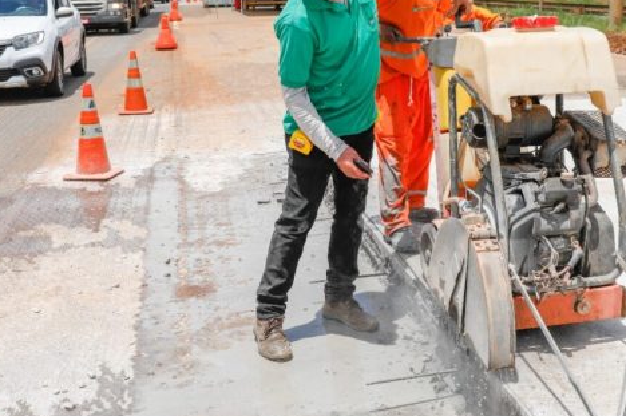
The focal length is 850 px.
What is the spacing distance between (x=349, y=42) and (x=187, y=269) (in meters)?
2.00

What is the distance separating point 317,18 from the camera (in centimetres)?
349

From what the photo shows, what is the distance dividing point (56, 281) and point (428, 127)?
2.25 metres

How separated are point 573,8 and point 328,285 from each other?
29.4m

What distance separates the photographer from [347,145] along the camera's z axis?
370cm

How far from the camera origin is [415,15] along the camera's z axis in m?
4.58

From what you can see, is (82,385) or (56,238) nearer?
(82,385)

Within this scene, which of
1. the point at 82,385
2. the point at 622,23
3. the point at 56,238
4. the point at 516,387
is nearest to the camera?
the point at 516,387

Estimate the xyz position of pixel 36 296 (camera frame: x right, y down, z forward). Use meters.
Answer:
(-1.46, 0.46, 4.75)

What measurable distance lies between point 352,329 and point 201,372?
2.46 feet

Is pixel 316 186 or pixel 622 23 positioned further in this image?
pixel 622 23

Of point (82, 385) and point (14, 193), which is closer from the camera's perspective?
point (82, 385)

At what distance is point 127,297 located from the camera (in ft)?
15.4

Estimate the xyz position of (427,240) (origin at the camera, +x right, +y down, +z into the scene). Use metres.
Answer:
(0.54, 0.15, 3.98)

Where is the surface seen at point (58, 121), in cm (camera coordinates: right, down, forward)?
(-298, -103, 1028)

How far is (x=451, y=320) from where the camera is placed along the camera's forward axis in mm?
3627

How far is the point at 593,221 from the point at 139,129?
271 inches

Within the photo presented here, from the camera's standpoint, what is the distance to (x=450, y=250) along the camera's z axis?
349 cm

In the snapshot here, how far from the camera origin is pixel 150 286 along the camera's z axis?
483 centimetres

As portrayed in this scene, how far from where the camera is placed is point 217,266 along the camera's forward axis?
5.08 meters

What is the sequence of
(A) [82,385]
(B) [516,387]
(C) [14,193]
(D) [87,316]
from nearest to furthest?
(B) [516,387] < (A) [82,385] < (D) [87,316] < (C) [14,193]

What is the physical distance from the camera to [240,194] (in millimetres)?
6539

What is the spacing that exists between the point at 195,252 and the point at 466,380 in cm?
231
